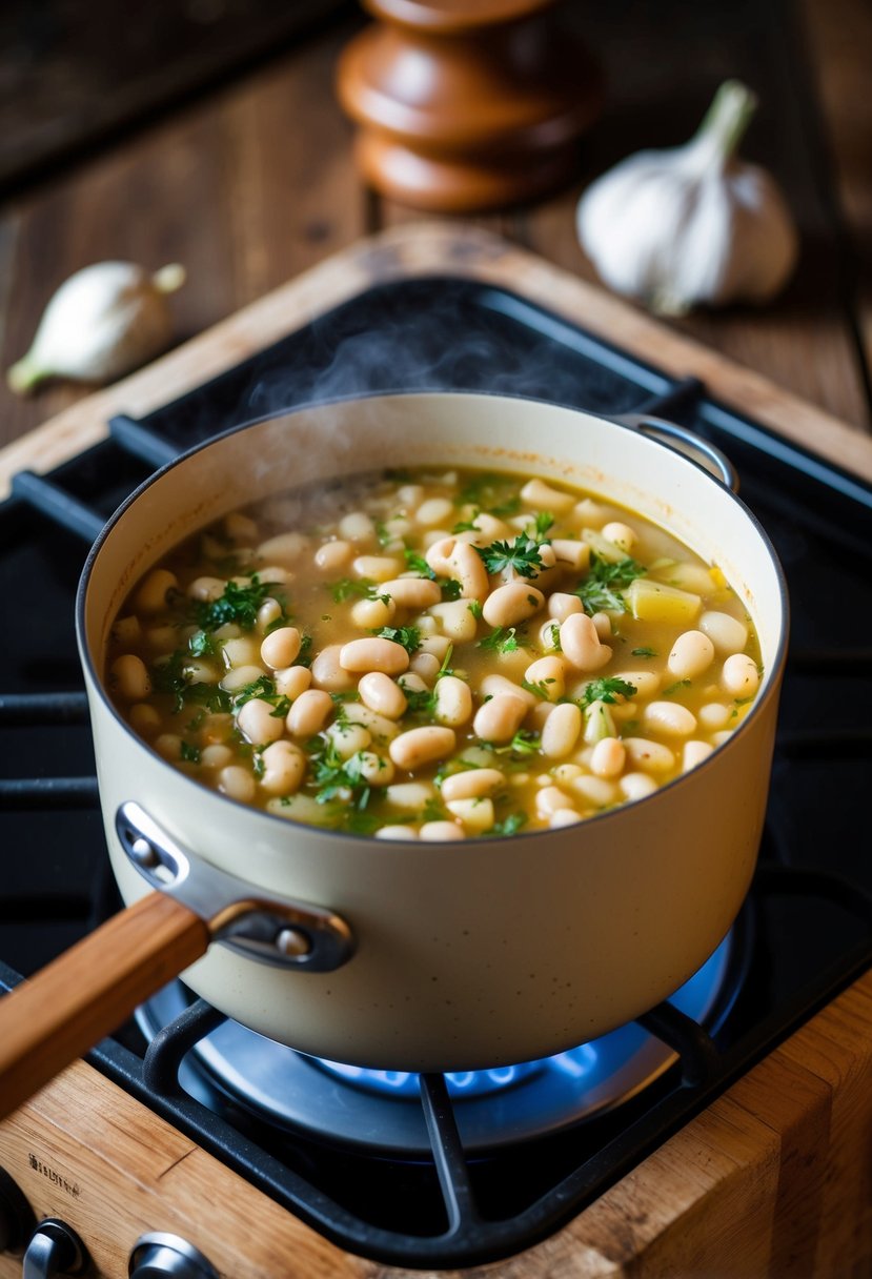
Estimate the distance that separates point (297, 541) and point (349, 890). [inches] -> 7.3in
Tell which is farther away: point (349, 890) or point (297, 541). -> point (297, 541)
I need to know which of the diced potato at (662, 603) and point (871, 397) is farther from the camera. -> point (871, 397)
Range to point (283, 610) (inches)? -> 27.2in
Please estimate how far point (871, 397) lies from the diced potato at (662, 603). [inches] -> 11.2in
